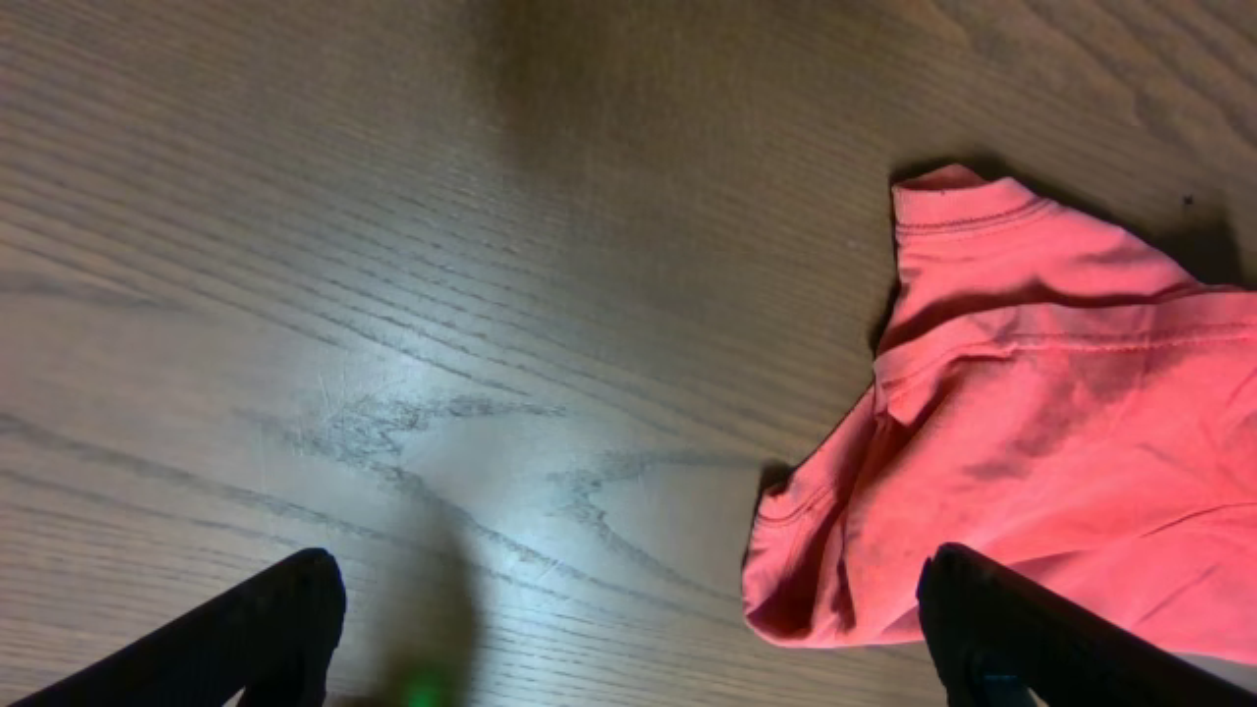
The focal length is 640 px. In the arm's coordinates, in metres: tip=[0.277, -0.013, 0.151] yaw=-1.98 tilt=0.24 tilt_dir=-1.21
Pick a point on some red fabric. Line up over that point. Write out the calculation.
Red fabric: at (1045, 438)
Going straight down, the gripper lands at: (559, 321)
Gap right in the image ~ 0.183 m
Gap up in the image ~ -0.040 m
Image right, in the arm's axes = (cos(yaw), sin(yaw)) = (cos(-1.98), sin(-1.98)) = (-0.398, -0.917)
Image up, in the arm's axes = (-sin(yaw), cos(yaw)) = (0.917, -0.398)
Move = gap right * image right + gap up * image up = 0.183 * (-0.398, -0.917) + (-0.040) * (0.917, -0.398) = (-0.110, -0.152) m
New position = tip + move = (0.277, -0.013) + (-0.110, -0.152) = (0.167, -0.165) m
Length of the move = sqrt((-0.110)**2 + (-0.152)**2) = 0.188 m
Lined up before the move (within 0.02 m)? 0.188 >= 0.02, so no
